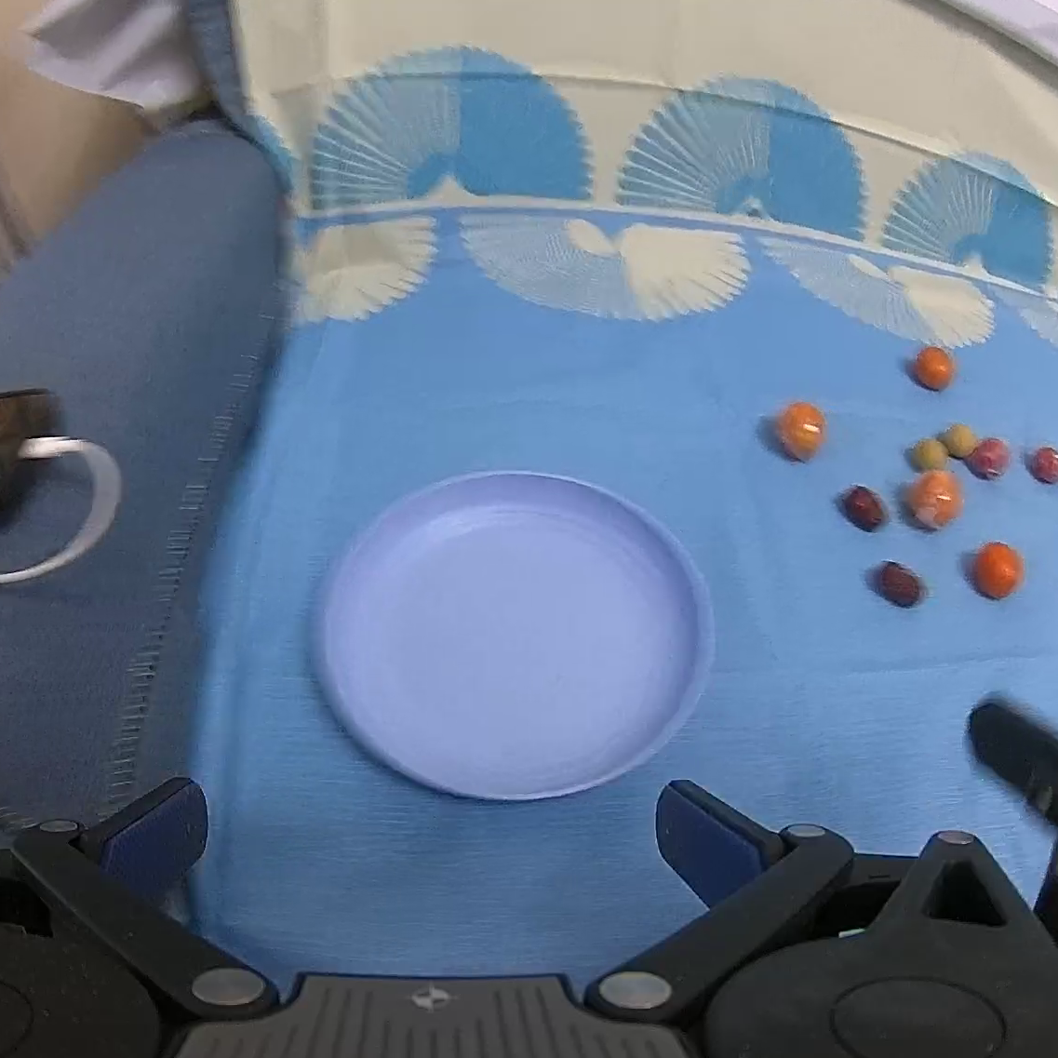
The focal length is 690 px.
narrower than 8.5 centimetres, the lilac plate? True or false? false
depth from camera for the lilac plate
No need to be exact. Spell it out. thirty-seven centimetres
What's the range from the camera to the blue cloth at pixel (837,700)? No need to be exact. Spell it out. thirty-three centimetres
